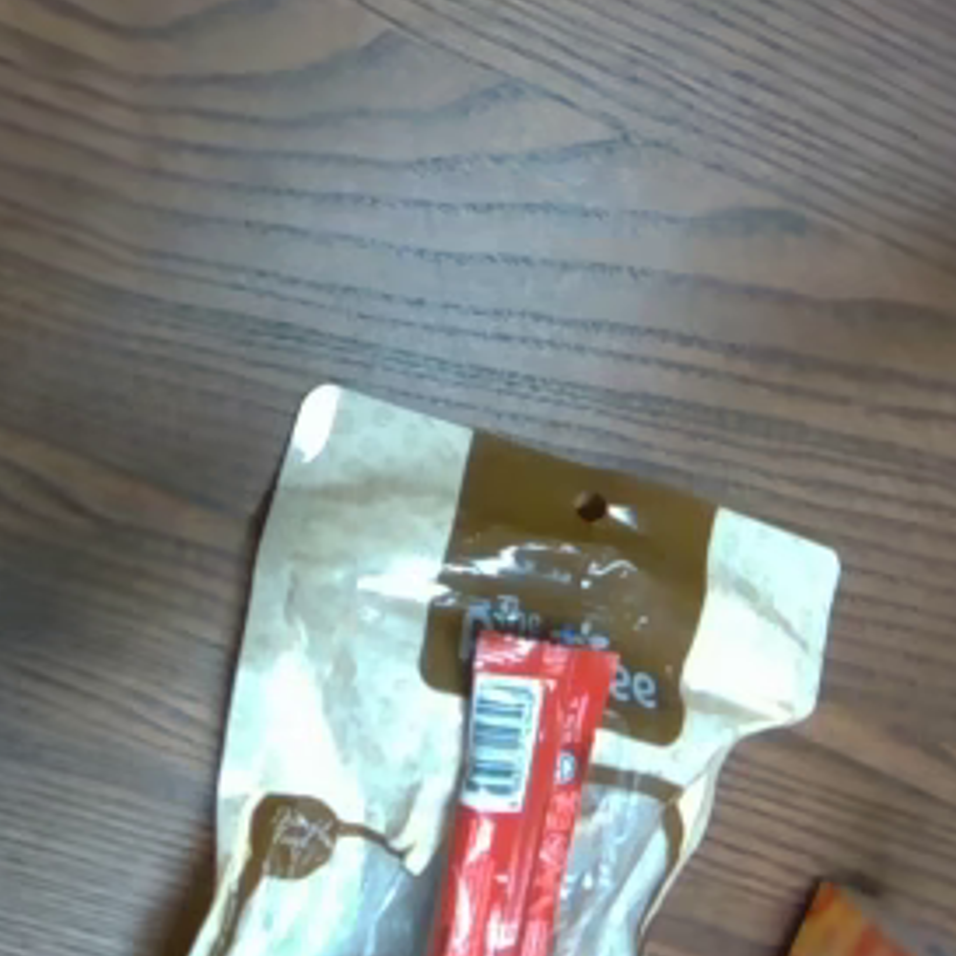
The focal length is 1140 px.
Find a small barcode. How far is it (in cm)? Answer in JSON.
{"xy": [502, 723], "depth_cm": 26.4}
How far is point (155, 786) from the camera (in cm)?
29.2
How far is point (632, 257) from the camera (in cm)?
28.8
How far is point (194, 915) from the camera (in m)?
0.300
